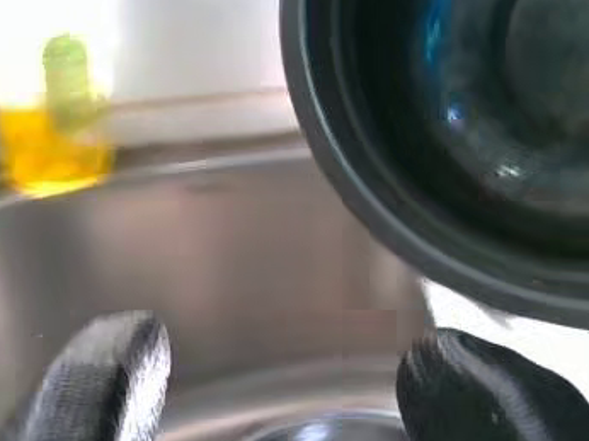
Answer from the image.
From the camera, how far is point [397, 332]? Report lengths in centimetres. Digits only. 54.5
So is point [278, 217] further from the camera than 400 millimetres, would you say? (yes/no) yes
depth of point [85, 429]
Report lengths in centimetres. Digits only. 6.2
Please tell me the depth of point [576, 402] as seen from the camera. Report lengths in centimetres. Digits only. 7.3
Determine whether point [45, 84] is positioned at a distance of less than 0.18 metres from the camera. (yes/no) no
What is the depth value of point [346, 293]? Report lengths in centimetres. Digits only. 53.4
